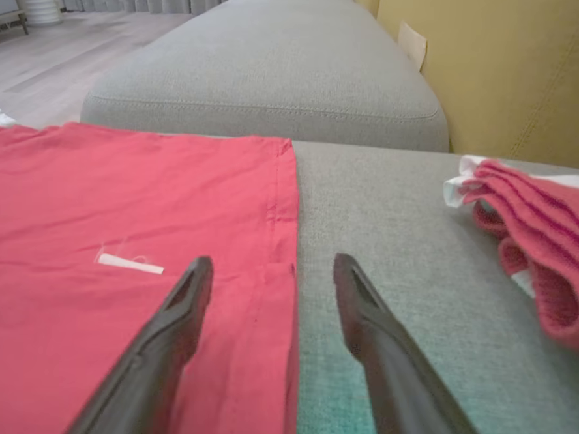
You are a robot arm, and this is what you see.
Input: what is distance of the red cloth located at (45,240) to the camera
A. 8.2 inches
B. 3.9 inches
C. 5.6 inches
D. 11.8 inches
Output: C
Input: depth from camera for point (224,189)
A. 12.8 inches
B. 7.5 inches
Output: B
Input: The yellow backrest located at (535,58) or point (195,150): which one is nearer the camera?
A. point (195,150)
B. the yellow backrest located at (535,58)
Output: A
